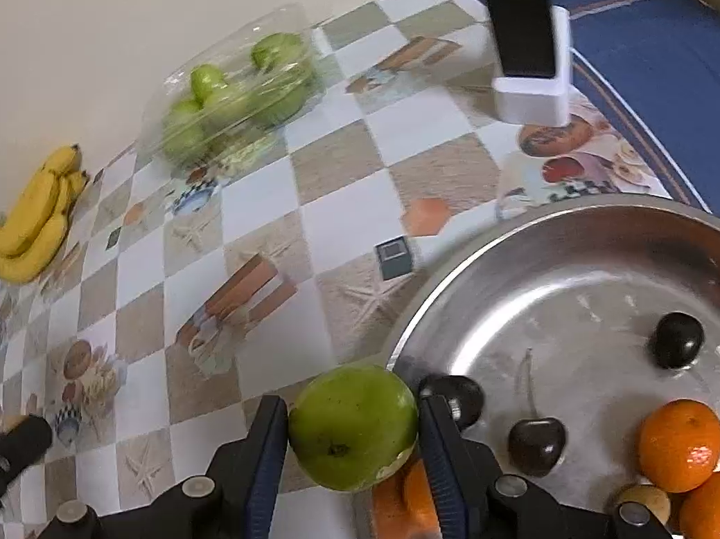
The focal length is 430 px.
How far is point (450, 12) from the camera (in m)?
0.33
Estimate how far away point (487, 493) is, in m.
0.08
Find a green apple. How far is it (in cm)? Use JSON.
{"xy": [355, 425], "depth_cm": 10.9}
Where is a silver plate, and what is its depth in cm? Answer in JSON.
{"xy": [594, 266], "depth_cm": 18.8}
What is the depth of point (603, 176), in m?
0.21
